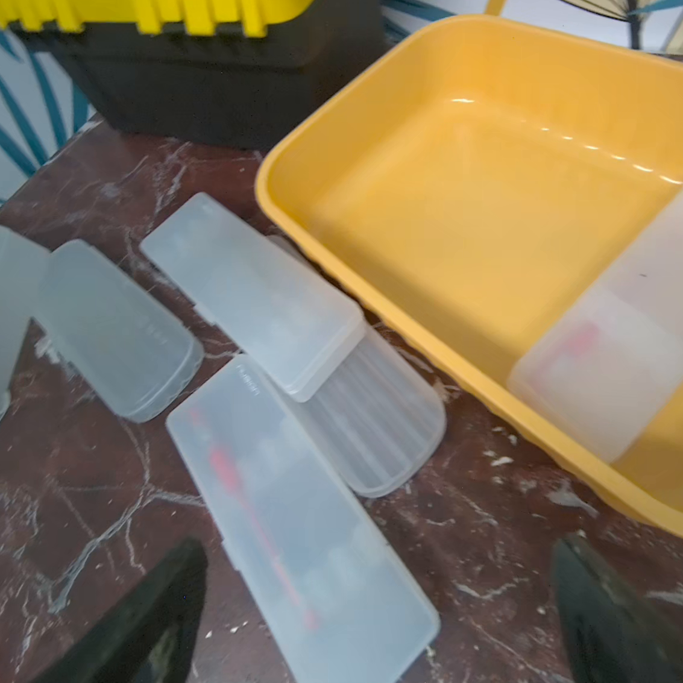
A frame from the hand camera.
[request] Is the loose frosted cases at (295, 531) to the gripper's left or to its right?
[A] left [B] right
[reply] A
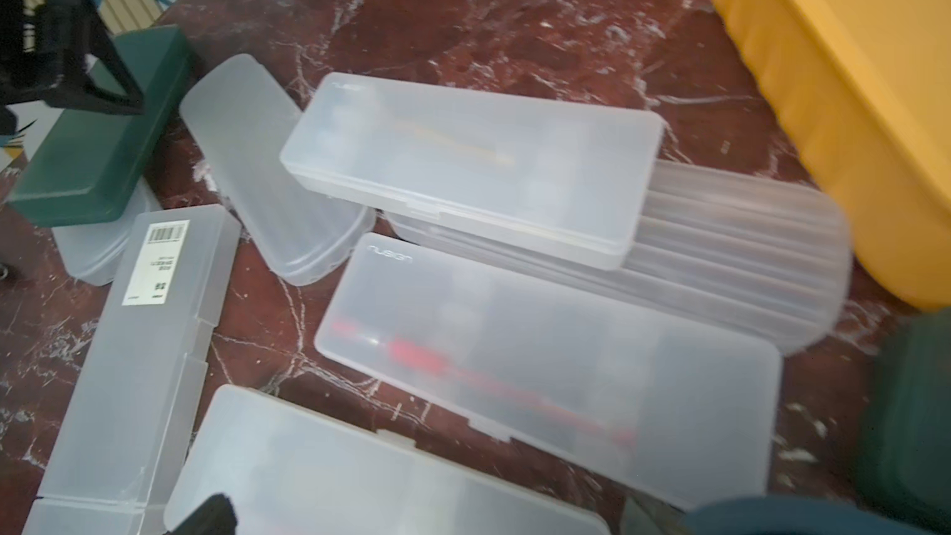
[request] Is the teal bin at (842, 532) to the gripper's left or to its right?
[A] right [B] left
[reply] A
